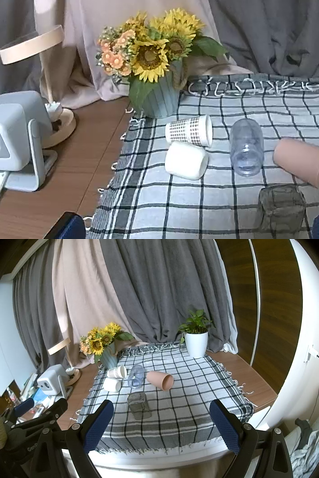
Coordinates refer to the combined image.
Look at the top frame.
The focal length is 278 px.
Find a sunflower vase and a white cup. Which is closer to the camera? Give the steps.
Sunflower vase: pixel (157, 64), depth ≈ 57.1 cm
White cup: pixel (186, 160), depth ≈ 50.3 cm
Comparison: 50.3 < 57.1
Answer: white cup
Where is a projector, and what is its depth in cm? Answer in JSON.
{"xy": [2, 140], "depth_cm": 42.8}
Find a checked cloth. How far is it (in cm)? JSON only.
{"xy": [202, 235], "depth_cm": 42.2}
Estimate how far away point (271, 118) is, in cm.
70.1
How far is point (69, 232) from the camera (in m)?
0.09
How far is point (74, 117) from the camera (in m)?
0.72
